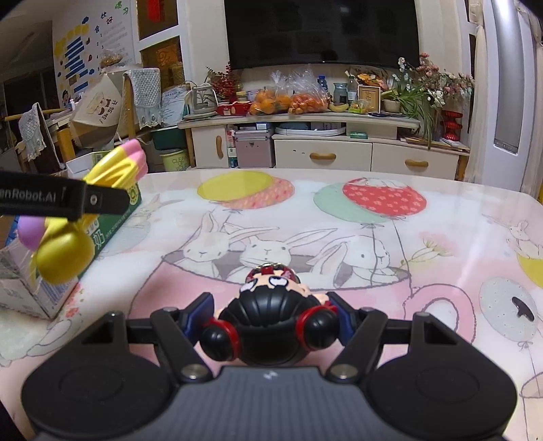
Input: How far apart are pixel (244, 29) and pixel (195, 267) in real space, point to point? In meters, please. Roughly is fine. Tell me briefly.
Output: The distance of pixel (244, 29) from pixel (195, 267) is about 1.56 m.
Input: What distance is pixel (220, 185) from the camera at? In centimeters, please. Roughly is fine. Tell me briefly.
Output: From the lens, pixel (220, 185) is about 44 cm away.
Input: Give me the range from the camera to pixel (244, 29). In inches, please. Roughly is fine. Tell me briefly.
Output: The distance from the camera to pixel (244, 29) is 45 in.
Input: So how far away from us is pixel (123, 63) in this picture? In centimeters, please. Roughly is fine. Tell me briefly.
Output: From where the picture was taken, pixel (123, 63) is about 135 cm away.
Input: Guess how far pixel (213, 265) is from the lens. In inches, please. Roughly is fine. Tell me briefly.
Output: Pixel (213, 265) appears at a camera distance of 10 in.
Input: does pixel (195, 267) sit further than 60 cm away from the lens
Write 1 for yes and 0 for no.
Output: 0
